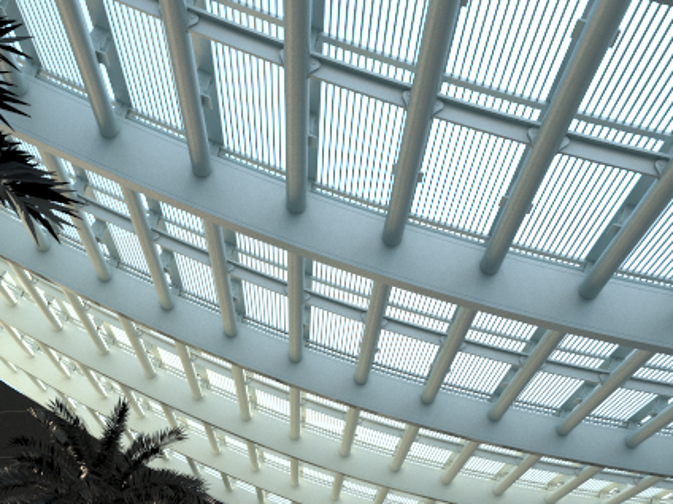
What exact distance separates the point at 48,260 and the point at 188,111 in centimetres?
806

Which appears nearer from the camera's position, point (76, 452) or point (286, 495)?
point (76, 452)

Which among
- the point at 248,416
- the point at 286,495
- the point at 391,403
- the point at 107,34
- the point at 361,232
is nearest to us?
the point at 107,34

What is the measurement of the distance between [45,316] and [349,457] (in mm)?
5959

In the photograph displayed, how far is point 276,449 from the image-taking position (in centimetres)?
2496

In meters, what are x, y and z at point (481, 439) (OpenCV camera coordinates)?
(2.00, 2.55, 18.98)

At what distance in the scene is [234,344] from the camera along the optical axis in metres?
19.3

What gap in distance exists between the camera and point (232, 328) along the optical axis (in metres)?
18.9

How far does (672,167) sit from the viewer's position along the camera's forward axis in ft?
33.6

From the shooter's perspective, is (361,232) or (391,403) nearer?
(361,232)

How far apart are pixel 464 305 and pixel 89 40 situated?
165 inches

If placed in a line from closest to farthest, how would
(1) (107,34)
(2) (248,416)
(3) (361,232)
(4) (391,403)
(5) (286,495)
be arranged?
(1) (107,34), (3) (361,232), (4) (391,403), (2) (248,416), (5) (286,495)

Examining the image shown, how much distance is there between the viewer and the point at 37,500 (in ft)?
84.1

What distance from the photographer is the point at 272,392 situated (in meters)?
22.3

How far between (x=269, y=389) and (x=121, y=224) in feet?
20.8

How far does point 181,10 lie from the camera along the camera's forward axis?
10.5 meters

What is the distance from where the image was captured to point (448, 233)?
1353cm

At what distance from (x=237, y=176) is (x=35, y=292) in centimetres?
1053

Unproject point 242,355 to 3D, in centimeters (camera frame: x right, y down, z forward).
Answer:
(-130, 142, 1923)

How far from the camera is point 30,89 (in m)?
13.7

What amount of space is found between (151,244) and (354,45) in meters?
6.60

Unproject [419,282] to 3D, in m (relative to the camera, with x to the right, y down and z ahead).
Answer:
(0.78, 0.30, 13.28)
